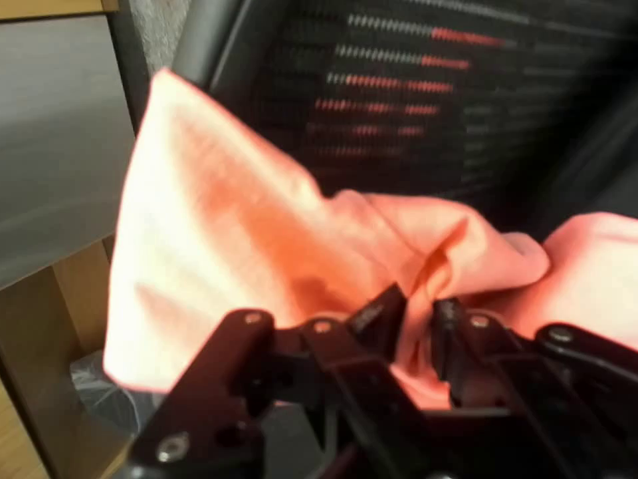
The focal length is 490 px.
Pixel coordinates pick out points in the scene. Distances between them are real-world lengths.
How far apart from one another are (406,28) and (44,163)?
150.5cm

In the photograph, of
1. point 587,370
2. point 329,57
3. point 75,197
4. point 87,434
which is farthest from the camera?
point 87,434

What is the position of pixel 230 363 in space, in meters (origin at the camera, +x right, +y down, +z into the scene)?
(-0.020, 0.027, 0.107)

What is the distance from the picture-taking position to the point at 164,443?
8.6cm

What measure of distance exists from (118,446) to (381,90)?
2330mm

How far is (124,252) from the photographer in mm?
184

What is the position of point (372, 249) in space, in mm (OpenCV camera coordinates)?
(17, 3, 159)

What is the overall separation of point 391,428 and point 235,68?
10.8cm

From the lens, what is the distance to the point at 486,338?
4.71 inches

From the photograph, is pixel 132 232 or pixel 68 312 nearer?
pixel 132 232

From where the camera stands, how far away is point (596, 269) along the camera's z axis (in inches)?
6.98

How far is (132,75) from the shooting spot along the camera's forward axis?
1.564 meters

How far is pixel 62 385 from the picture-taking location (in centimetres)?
186.4

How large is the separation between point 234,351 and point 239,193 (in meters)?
0.067

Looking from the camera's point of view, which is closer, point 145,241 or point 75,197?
point 145,241

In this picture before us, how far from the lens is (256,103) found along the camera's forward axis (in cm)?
15.7

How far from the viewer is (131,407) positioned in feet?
6.087
